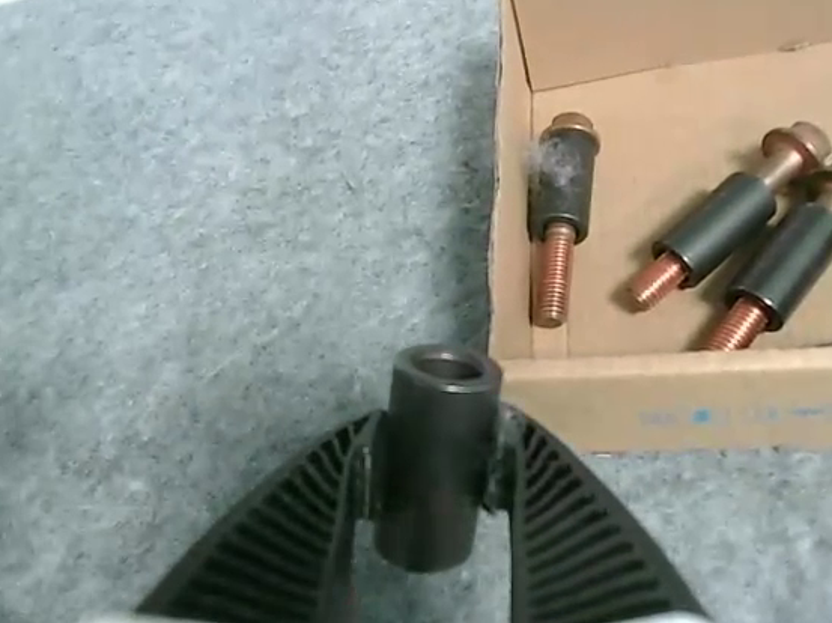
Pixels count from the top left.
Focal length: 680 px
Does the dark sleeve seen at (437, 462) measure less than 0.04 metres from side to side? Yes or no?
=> Yes
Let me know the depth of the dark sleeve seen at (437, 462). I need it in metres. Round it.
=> Roughly 0.11 metres
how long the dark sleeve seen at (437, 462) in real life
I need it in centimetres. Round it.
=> Roughly 4 centimetres
